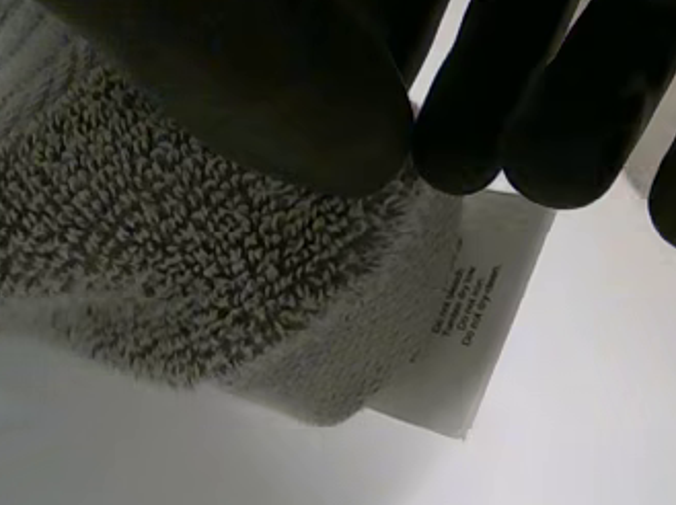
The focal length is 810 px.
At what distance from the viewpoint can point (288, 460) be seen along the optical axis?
0.247 m

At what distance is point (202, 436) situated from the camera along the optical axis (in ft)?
0.763

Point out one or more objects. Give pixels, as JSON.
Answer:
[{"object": "towel", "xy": [116, 226]}, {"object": "white label", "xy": [467, 329]}]

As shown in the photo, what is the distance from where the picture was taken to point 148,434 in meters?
0.223

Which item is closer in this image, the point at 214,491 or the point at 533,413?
the point at 214,491

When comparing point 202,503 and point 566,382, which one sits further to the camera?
point 566,382

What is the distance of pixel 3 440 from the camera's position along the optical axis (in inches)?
7.88

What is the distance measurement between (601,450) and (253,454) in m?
0.192

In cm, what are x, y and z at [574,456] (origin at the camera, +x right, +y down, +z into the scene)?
(10.3, 9.0, 34.3)

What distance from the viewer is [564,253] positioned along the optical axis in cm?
46.1

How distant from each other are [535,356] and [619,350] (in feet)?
0.289

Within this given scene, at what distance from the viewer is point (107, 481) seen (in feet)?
0.686

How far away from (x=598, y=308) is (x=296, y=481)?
26.1 cm

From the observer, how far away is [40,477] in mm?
200

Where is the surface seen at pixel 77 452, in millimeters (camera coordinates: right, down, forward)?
(-63, 49, 209)

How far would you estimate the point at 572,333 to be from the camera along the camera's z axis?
1.342 feet
